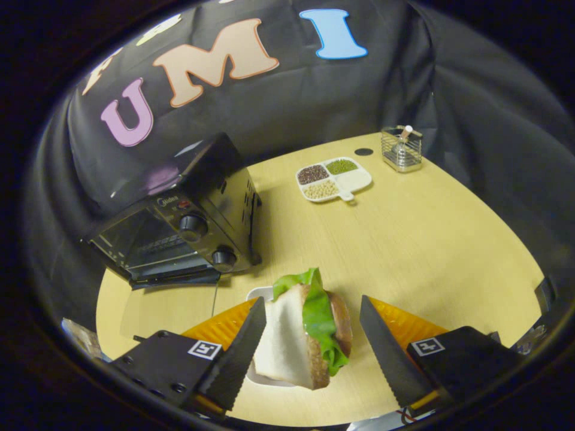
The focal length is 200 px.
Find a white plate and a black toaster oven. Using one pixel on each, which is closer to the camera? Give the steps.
White plate: at (352, 180), depth ≈ 38.6 cm
Black toaster oven: at (176, 240), depth ≈ 33.1 cm
Comparison: 33.1 < 38.6
Closer to the camera: black toaster oven
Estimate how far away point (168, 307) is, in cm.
25.3
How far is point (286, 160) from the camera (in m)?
0.53
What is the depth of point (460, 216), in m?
0.28
